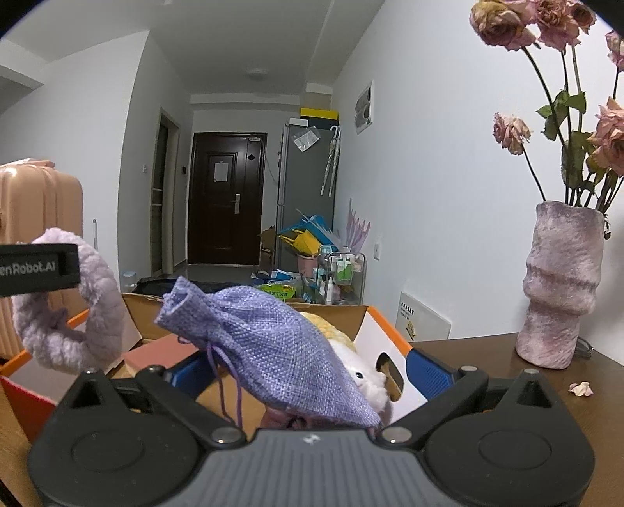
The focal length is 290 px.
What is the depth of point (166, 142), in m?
3.186
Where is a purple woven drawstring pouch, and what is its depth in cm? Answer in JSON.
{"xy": [276, 354], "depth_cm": 11.0}
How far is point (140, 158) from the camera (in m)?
2.322
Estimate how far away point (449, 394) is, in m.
0.073
